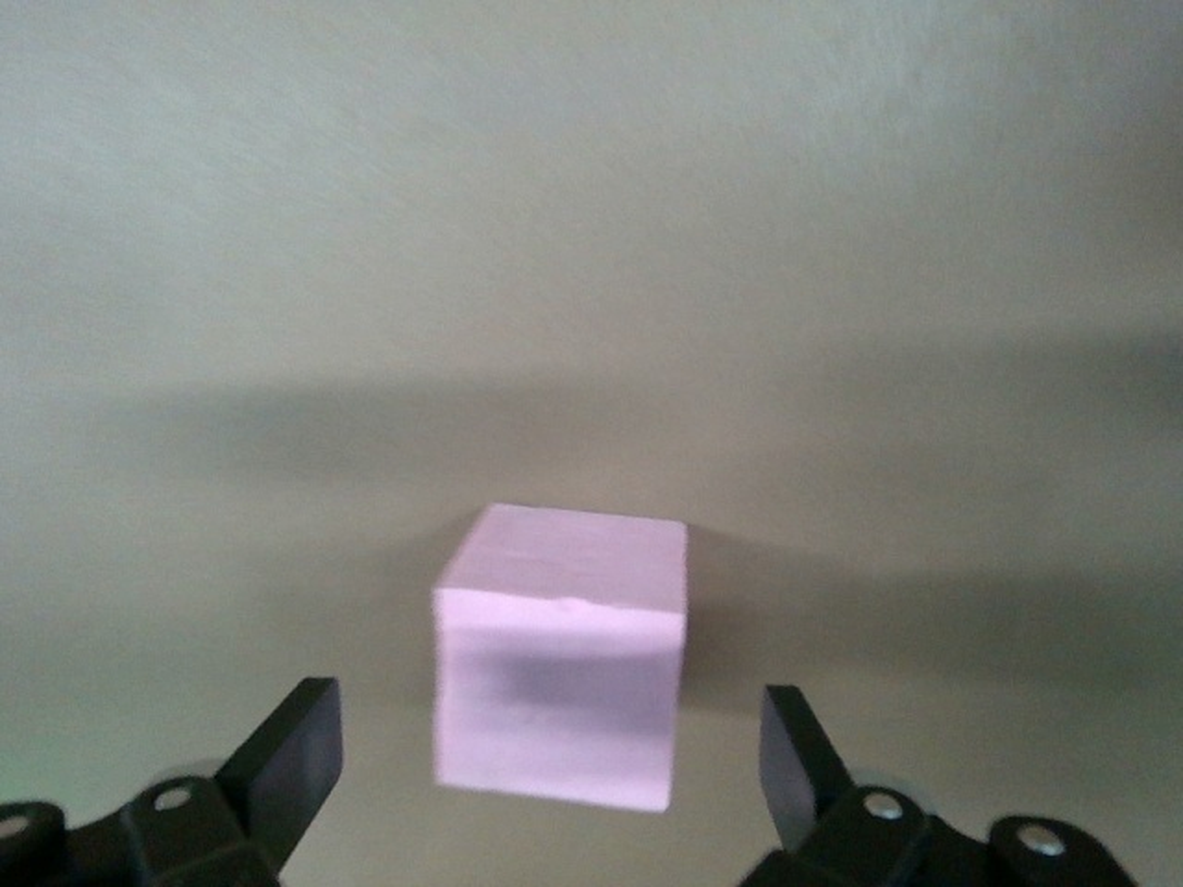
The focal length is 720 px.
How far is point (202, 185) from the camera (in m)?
0.211
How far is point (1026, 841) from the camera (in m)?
0.096
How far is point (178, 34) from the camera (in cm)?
20.0
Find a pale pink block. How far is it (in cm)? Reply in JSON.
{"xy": [561, 605], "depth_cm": 17.3}
